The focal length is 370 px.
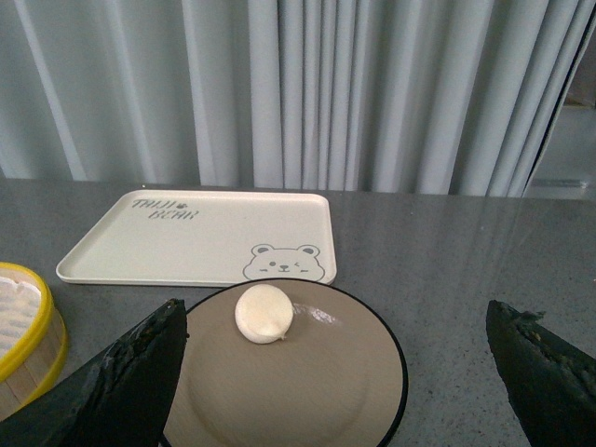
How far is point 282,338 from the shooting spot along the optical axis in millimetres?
376

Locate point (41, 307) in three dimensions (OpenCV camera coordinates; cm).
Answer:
(-24.4, 7.6, 34.9)

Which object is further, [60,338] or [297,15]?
[297,15]

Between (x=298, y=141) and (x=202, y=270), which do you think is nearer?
(x=202, y=270)

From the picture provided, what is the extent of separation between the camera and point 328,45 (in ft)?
1.949

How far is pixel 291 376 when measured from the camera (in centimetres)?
34.8

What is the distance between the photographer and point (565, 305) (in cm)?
45.8

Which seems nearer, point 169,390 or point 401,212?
point 169,390

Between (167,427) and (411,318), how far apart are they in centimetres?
28.3

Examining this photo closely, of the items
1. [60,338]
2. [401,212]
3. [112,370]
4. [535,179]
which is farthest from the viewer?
[535,179]

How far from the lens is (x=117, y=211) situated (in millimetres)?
646

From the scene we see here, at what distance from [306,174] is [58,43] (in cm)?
48.3

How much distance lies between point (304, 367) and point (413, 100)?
1.676ft

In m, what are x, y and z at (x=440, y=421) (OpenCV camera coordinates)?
(0.124, 0.168, 0.320)

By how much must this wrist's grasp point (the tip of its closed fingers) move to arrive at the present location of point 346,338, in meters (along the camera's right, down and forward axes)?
(0.041, 0.089, 0.273)

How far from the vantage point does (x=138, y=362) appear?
74 mm

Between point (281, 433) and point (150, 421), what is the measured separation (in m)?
0.253

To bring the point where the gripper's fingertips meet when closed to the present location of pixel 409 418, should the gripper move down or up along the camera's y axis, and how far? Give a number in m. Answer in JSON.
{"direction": "down", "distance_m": 0.144}

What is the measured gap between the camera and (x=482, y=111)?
0.668 m

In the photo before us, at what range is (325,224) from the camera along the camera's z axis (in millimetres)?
623

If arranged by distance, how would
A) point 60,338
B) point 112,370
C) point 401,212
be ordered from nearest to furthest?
point 112,370, point 60,338, point 401,212

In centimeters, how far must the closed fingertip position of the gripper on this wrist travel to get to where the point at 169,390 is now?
4.4

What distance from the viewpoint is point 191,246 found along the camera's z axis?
1.833ft

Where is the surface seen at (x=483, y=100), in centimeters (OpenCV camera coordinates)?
(33.3, -23.0, 66.0)

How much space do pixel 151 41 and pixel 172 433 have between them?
601mm

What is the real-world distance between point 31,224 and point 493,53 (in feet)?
2.694

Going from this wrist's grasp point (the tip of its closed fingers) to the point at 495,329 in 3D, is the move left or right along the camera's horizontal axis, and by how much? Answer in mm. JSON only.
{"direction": "right", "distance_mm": 43}
